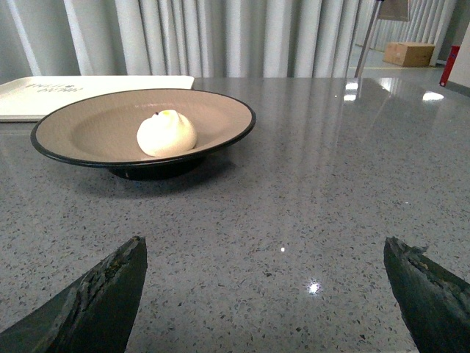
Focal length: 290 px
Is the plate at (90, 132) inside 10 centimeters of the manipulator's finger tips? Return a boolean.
false

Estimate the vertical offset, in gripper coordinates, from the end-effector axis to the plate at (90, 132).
5.0 centimeters down

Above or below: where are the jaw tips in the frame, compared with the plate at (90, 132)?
below

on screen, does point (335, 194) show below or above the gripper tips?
above

